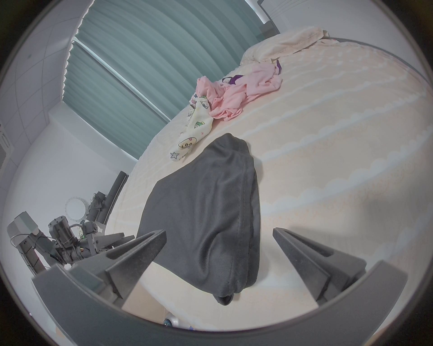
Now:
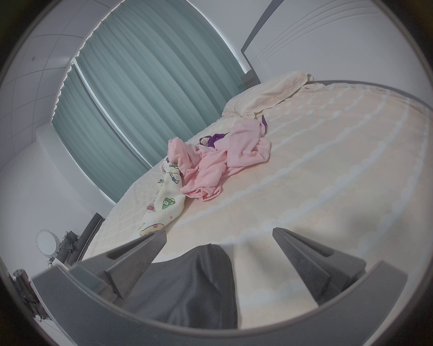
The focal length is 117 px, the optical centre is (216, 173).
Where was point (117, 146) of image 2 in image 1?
[135, 105]
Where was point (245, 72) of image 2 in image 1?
[263, 23]
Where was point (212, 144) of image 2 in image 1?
[233, 82]
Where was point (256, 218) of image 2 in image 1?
[267, 118]
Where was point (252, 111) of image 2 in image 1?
[269, 57]
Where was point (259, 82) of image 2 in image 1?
[278, 32]
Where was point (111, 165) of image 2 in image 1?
[131, 125]
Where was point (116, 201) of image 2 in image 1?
[139, 157]
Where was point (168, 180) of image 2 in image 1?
[200, 106]
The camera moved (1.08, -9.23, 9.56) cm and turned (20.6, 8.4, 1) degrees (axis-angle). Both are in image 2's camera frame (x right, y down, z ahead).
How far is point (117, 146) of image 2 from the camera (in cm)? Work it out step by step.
Same point in image 1: (135, 105)
Lens distortion: too large to triangulate
Depth ≈ 145.9 cm
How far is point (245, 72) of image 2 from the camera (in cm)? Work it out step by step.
Same point in image 1: (263, 23)
Lens distortion: too large to triangulate
Depth ≈ 106.2 cm
